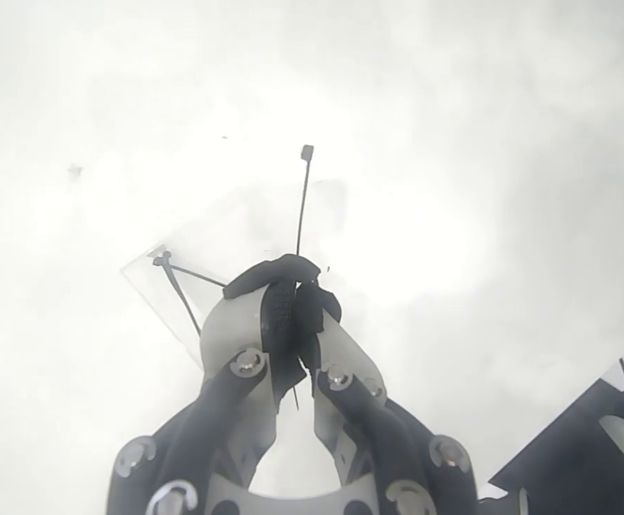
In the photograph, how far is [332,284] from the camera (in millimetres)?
232

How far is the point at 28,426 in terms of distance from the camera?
0.255 meters

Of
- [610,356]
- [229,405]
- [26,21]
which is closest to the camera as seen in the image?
[229,405]

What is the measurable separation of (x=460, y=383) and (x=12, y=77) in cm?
38.4

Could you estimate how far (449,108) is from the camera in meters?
0.210

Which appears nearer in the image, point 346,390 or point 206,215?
point 346,390

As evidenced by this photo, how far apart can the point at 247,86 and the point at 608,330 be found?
1.015 feet

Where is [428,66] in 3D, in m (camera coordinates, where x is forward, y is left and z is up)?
(0.206, -0.069, 0.112)

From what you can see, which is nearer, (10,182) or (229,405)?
(229,405)

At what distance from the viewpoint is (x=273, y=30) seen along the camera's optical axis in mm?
203

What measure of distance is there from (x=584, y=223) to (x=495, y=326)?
0.088 metres

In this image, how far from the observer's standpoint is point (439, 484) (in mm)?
64

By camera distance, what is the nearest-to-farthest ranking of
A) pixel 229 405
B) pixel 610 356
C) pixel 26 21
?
1. pixel 229 405
2. pixel 26 21
3. pixel 610 356

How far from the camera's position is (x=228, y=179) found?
21.9 cm

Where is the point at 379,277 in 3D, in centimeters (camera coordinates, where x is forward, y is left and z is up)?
(23.1, -4.9, -1.7)

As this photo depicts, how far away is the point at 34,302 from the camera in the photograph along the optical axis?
235mm

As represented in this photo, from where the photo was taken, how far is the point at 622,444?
16.84 inches

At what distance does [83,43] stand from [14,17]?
0.042 metres

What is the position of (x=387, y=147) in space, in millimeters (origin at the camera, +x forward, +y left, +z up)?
(215, -48, 68)

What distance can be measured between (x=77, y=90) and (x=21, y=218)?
3.96 inches

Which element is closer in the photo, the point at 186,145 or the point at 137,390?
the point at 186,145

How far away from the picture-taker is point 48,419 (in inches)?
9.99

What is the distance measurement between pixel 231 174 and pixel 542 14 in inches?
7.99
